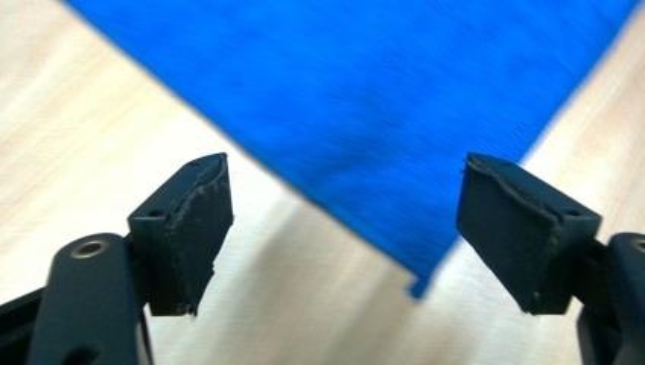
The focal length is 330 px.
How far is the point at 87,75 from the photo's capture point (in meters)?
0.15

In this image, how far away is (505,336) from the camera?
0.11m

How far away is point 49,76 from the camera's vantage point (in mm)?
153

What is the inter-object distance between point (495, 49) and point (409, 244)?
0.10m

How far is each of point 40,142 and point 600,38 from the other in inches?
10.29

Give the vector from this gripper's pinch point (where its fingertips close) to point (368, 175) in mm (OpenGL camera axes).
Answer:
(9, 5, -21)

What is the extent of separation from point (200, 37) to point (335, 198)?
0.345ft

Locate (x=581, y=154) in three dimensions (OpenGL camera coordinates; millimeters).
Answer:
(108, 12, -136)

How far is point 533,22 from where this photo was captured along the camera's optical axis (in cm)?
16.2

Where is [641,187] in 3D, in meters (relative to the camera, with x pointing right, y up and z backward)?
(0.126, -0.002, -0.130)

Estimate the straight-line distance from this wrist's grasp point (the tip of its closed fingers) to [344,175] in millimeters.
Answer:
22

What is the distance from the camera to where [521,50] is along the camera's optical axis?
156mm

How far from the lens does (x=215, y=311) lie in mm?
114

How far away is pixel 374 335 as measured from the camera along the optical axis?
111mm

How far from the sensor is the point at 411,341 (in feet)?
0.36

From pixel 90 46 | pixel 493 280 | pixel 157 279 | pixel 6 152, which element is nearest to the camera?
pixel 157 279

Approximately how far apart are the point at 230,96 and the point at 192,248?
91 millimetres

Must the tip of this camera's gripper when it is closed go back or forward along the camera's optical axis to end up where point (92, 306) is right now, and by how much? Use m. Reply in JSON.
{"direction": "back", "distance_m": 0.059}

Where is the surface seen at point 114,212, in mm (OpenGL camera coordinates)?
(-81, -11, -128)

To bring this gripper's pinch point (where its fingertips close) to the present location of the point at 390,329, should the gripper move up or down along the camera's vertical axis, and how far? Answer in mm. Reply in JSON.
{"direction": "down", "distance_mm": 48}

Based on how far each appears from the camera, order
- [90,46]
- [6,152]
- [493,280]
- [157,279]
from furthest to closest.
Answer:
[90,46], [6,152], [493,280], [157,279]

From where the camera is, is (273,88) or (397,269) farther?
(273,88)

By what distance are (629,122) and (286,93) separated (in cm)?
14.9

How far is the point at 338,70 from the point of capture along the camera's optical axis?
152mm

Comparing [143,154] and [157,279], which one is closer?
[157,279]

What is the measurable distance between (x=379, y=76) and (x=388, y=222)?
6.8 cm
